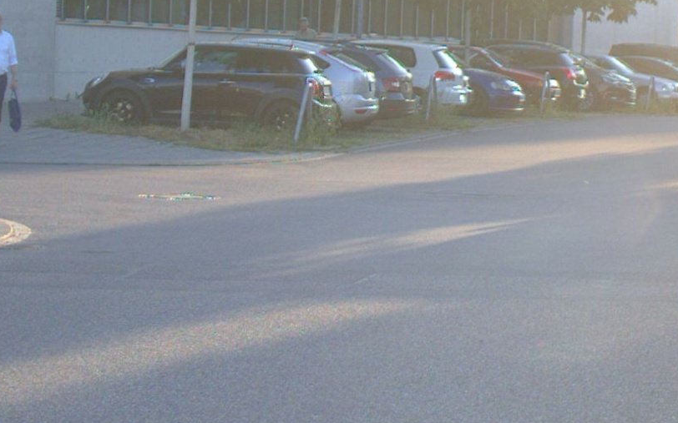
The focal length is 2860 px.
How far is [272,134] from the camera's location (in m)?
41.3

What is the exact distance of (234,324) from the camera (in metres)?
16.9

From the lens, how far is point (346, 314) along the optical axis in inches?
695

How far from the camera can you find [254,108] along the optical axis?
4288 centimetres

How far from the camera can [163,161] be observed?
3656 cm

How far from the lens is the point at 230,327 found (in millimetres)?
16849

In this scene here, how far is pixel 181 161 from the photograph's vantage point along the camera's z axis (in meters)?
36.8

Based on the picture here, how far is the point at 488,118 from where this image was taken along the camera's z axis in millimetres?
51349

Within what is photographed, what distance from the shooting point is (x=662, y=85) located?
238 feet
